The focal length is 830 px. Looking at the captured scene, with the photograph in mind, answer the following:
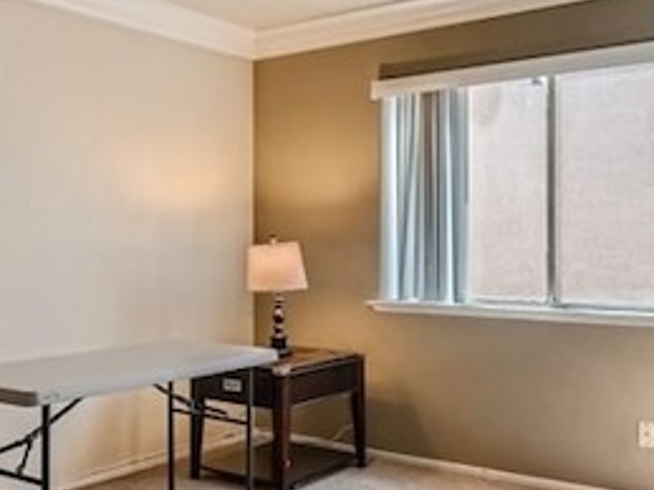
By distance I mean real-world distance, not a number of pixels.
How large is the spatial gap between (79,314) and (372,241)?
65.8 inches

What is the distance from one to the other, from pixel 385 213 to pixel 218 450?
66.4 inches

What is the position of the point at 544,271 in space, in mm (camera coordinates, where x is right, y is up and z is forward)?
(1113, -141, 4264)

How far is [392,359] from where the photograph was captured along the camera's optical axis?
4.66 m

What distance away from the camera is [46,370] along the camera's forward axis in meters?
3.01

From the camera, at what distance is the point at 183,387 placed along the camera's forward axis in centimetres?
464

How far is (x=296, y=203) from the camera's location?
505 cm

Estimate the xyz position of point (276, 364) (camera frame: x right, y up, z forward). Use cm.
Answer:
(-25, -59, 404)

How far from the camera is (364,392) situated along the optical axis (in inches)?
183

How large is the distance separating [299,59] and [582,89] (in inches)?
68.0

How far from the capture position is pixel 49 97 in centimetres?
400

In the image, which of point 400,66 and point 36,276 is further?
point 400,66

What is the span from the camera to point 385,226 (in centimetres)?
472

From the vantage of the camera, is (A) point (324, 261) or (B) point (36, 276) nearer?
(B) point (36, 276)

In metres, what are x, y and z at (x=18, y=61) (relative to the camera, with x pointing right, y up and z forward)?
(-1.45, 0.85, 3.87)

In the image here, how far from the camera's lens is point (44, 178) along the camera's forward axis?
13.0 ft

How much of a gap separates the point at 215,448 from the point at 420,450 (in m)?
1.20

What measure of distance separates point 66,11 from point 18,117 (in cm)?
62

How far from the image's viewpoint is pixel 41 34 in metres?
3.97

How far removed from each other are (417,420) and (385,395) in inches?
9.6
